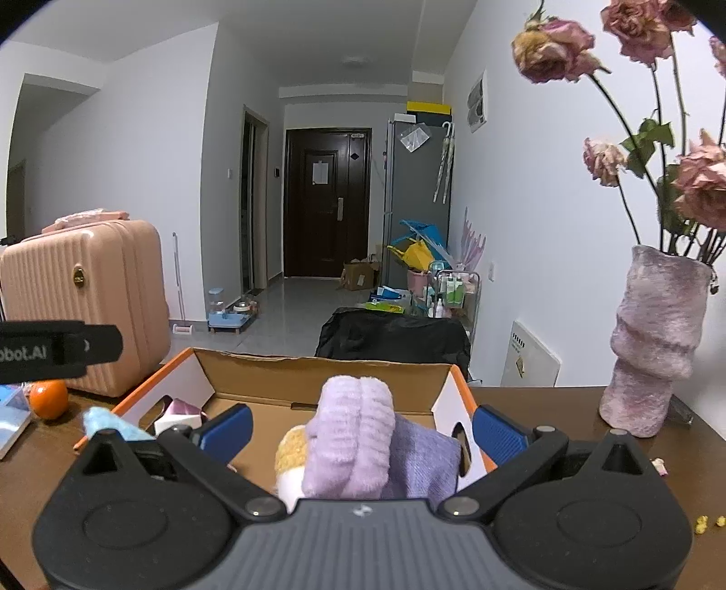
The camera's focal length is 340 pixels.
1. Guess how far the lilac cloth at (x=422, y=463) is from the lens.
23.9cm
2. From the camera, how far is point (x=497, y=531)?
4.7cm
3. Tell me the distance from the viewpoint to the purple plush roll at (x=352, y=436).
21.2cm
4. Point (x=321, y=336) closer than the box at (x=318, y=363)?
no
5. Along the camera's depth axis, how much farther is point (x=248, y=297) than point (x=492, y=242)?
176.6cm
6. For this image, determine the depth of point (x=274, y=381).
39.7cm
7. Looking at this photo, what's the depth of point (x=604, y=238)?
70.0cm
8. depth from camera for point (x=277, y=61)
276.7cm
